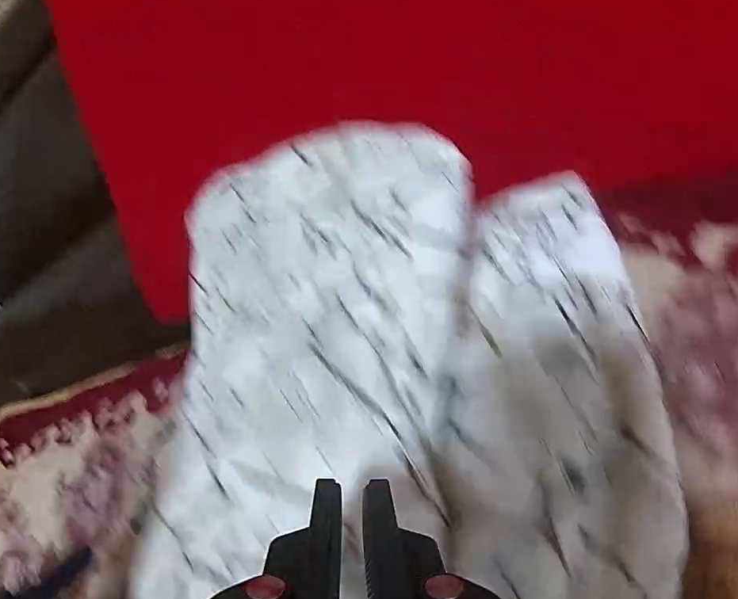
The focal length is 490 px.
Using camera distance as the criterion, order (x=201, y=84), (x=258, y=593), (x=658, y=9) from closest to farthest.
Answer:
(x=258, y=593) < (x=658, y=9) < (x=201, y=84)

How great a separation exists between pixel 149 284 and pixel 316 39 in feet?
0.726

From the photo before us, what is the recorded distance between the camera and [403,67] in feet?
0.915

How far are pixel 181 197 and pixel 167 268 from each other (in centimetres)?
5.6

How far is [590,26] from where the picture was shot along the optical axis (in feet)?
0.791

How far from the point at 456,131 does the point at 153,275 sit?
0.805 ft

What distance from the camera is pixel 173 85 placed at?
1.019 ft

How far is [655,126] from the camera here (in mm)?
254

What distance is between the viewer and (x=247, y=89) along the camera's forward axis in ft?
0.990

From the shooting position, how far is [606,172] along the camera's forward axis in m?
0.273

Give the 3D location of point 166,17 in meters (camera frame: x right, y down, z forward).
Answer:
(-0.145, -0.216, 0.296)

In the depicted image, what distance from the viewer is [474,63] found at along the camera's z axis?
0.882ft

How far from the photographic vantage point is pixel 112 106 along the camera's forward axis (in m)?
0.325

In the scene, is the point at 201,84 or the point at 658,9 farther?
the point at 201,84

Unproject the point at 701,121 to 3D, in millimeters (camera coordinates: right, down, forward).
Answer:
(213, -120, 243)

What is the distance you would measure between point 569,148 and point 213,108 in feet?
0.775

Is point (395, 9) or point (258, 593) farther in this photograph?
point (395, 9)

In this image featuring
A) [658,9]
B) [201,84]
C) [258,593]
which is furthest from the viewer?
[201,84]

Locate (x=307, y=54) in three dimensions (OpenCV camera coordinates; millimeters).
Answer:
(-38, -161, 287)

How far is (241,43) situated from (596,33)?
0.229 metres

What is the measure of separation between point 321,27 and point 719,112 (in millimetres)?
262

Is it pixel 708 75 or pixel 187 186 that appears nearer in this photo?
pixel 708 75

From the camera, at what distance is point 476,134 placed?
0.284 m
